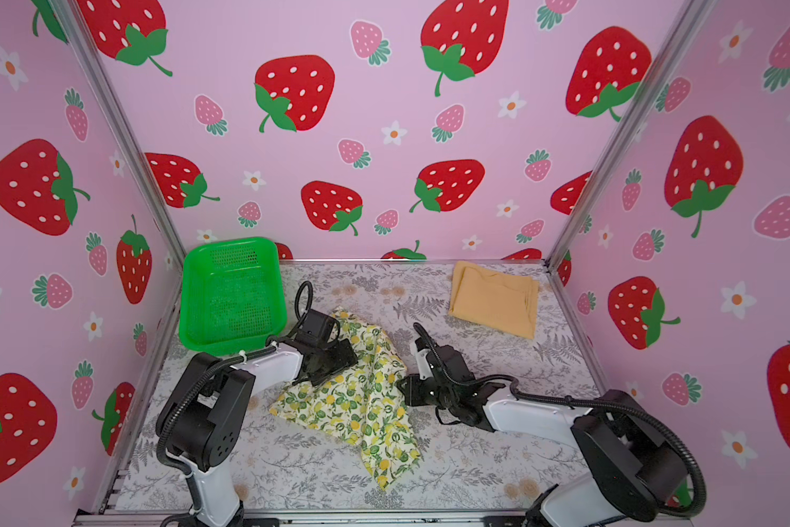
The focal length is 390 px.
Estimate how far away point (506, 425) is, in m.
0.629
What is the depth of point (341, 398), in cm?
94.6
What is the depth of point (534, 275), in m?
1.213
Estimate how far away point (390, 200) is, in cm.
111.2
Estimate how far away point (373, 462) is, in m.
0.846
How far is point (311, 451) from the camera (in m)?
0.866
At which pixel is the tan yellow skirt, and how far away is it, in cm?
(508, 302), 112.2 cm
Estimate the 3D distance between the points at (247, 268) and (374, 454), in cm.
68.5
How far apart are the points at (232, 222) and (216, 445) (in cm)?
81.2
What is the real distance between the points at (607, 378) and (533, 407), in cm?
62.6
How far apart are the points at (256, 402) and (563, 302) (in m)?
0.965
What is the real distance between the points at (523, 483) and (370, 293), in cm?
61.6
